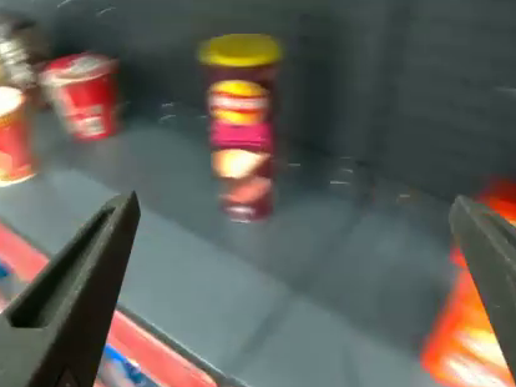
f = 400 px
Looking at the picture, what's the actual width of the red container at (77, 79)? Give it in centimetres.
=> ~9.3 centimeters
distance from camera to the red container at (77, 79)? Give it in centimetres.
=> ~56.8 centimeters
